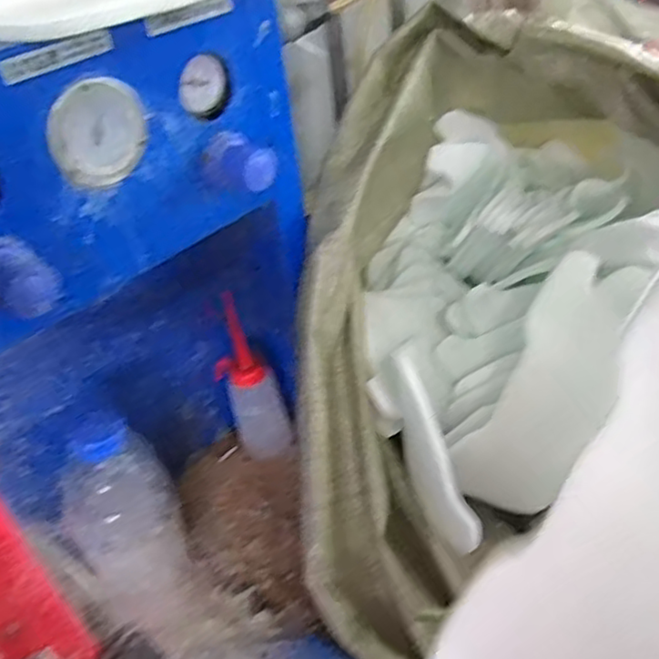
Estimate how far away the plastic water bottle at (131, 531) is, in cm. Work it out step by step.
Endpoints: (70, 435), (189, 600)
Real span ≈ 16.6 cm
Apparent span = sqrt((189 - 70)^2 + (600 - 435)^2) = 203 px
Focal length ≈ 660 px
Depth = focal length * real span / apparent span = 660 * 16.6 / 203 = 54.0 cm
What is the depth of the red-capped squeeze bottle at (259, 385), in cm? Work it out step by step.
Endpoints: (221, 295), (283, 455)
Real span ≈ 16.7 cm
Apparent span = sqrt((283 - 221)^2 + (455 - 295)^2) = 172 px
Depth = focal length * real span / apparent span = 660 * 16.7 / 172 = 64.1 cm
